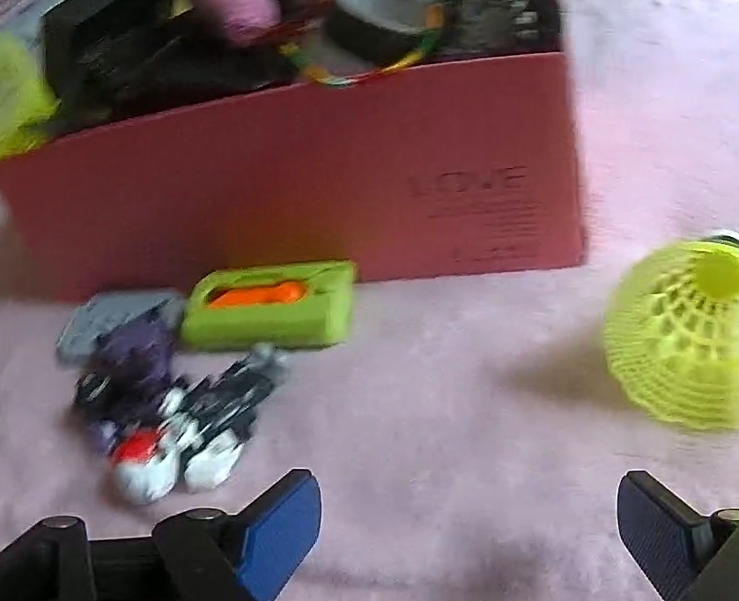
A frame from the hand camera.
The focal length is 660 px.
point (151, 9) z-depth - 32.4 cm
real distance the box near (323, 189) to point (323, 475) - 10.9 cm
